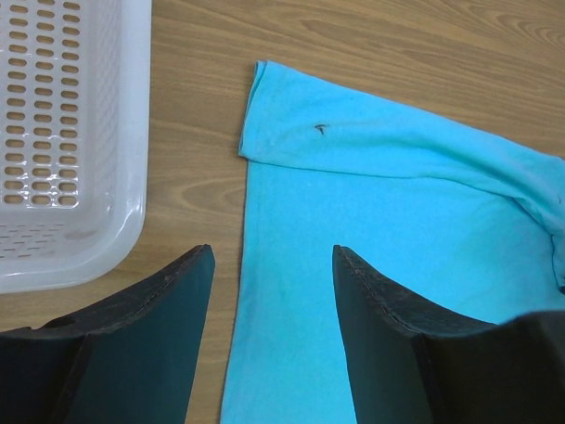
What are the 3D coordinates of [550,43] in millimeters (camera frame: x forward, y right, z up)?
(460, 346, 218)

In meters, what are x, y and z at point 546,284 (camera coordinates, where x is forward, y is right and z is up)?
(0.417, 0.310, -0.085)

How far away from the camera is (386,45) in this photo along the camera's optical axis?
36.9cm

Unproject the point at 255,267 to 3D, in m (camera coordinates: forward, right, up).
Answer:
(0.302, -0.022, -0.046)

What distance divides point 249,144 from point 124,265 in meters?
0.136

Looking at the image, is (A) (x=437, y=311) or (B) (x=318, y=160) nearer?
(A) (x=437, y=311)

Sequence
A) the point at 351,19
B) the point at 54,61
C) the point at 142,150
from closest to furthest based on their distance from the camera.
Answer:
the point at 142,150
the point at 54,61
the point at 351,19

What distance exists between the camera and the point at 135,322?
3.00 inches

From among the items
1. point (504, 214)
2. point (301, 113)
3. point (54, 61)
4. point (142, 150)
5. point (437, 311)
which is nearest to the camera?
point (437, 311)

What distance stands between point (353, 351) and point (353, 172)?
0.812 ft

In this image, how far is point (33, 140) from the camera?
25.0 centimetres

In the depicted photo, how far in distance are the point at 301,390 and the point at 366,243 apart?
0.141 meters

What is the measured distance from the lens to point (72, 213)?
25.4cm

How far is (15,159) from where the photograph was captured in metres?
0.247

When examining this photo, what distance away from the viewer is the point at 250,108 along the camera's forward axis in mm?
307

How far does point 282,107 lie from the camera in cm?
31.7

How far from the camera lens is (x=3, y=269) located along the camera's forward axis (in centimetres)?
15.8

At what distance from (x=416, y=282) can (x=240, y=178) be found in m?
0.199

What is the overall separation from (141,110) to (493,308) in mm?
393

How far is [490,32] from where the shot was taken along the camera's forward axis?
0.423 m

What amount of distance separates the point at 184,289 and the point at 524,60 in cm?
51.0

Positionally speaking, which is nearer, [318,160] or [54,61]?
[54,61]

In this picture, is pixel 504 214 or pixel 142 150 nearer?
pixel 142 150
